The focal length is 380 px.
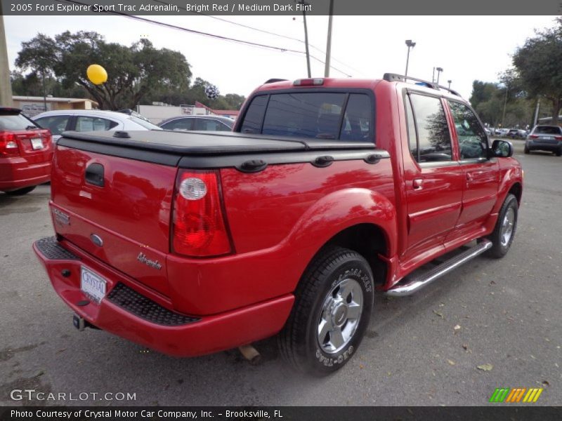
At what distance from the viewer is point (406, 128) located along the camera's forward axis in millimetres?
2830

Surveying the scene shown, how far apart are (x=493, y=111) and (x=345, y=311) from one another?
8352 cm

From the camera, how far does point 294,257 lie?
6.69ft

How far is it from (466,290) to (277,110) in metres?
2.60

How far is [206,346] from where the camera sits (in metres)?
1.83

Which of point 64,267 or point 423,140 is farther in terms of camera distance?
point 423,140

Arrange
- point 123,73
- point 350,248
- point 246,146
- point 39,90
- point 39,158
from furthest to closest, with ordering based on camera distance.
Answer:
point 39,90, point 123,73, point 39,158, point 350,248, point 246,146

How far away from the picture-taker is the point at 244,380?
8.05 ft

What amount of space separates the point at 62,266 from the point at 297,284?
4.96 ft

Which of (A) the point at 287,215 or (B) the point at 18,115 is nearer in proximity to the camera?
(A) the point at 287,215

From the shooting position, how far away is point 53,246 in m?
2.68

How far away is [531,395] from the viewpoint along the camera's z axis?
7.91ft

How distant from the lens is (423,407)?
227 cm

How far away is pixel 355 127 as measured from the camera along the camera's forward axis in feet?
9.55

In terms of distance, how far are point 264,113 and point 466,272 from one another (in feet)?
9.48

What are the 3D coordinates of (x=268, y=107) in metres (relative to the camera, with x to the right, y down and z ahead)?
(-0.11, -0.97, 3.59)

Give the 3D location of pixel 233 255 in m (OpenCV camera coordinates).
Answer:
(-0.22, 0.21, 1.80)

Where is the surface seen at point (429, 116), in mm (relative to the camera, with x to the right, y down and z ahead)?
(1241, -783, 3215)

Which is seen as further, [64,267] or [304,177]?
[64,267]

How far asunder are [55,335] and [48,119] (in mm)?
6783

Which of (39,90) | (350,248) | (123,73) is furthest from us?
(39,90)

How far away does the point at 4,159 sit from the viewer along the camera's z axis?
588cm

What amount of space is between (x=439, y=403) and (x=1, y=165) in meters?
6.57
